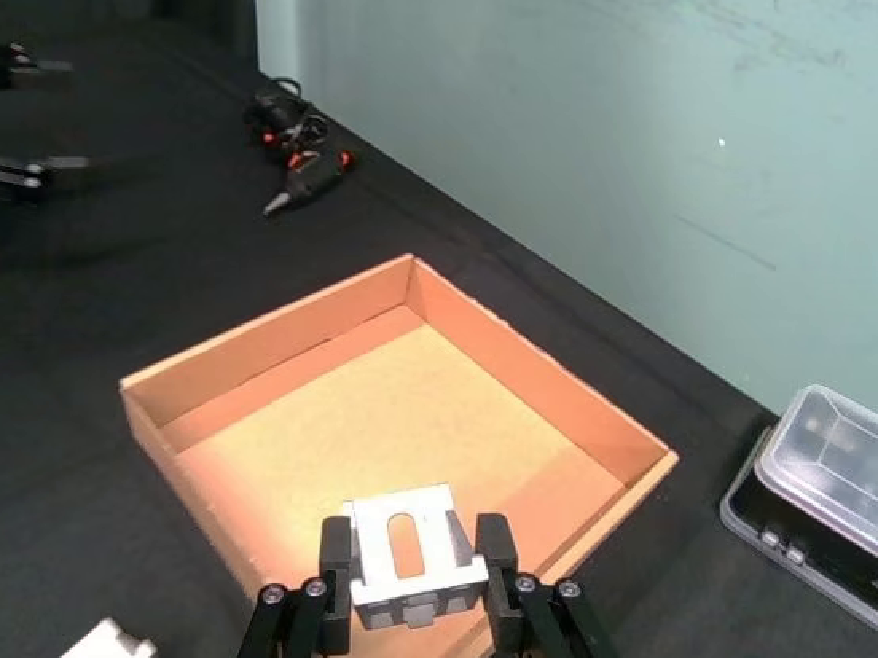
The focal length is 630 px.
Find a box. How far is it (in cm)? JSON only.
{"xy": [384, 383], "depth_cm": 37.8}
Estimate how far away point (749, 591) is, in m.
0.31
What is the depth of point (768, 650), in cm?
29.0
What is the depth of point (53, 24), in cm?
77.9
